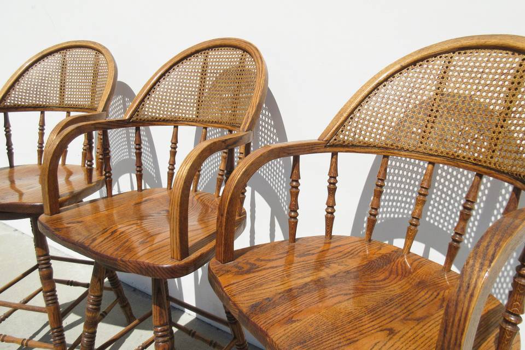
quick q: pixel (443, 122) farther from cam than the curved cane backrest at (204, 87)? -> nope
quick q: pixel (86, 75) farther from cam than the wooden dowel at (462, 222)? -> yep
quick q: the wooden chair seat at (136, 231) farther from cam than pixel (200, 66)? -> nope
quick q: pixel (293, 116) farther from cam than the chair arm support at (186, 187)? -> yep
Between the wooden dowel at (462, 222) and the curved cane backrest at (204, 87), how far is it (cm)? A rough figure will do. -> 72 centimeters
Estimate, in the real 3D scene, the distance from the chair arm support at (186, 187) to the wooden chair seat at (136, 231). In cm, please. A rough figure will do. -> 21 centimeters
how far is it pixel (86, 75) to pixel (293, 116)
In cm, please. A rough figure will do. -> 67 centimeters
